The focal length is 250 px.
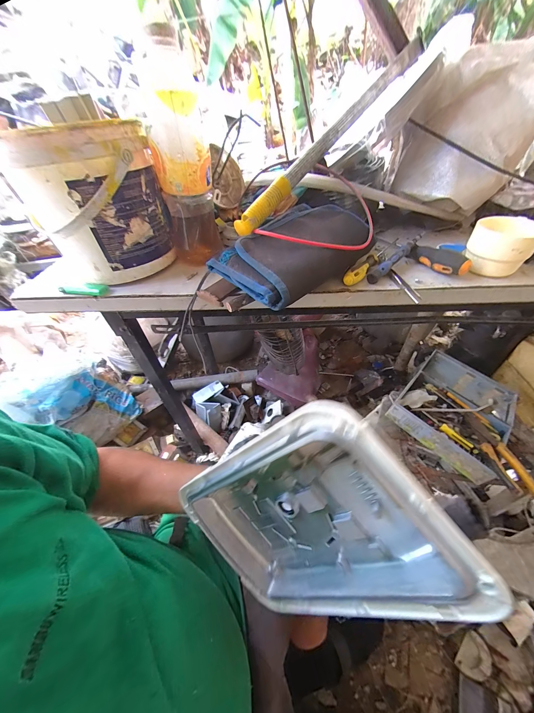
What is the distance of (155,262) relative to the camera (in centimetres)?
40.7

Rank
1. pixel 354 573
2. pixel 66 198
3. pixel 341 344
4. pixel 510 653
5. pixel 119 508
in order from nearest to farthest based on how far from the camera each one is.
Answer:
pixel 354 573
pixel 66 198
pixel 119 508
pixel 510 653
pixel 341 344

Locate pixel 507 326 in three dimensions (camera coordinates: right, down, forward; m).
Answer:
(0.866, -0.107, 0.885)

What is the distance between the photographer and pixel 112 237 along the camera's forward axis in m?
0.352

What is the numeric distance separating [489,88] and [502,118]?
0.181 ft

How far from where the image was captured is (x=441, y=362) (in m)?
0.699

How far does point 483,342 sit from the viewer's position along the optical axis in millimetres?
1012

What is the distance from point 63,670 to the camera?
0.165 metres

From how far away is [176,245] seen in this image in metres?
0.438

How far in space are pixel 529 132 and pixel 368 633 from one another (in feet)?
3.434

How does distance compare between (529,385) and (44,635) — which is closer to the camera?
(44,635)

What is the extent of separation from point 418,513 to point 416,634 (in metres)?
0.767

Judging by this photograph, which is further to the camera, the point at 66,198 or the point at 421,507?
the point at 66,198

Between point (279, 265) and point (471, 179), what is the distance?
35.2 centimetres

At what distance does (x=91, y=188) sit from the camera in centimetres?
30.6

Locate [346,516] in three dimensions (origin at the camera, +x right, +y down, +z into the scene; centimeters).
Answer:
(7.1, 14.3, 21.9)

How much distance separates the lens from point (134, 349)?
507mm

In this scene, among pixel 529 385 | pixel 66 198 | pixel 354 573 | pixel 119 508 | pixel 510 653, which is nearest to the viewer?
pixel 354 573

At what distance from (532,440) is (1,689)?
858 mm

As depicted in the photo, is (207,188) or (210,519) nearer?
(210,519)

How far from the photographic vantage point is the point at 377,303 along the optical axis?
0.380m

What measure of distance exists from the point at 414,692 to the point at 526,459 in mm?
572

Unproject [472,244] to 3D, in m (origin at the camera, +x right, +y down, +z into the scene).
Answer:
(0.309, -0.168, 0.369)
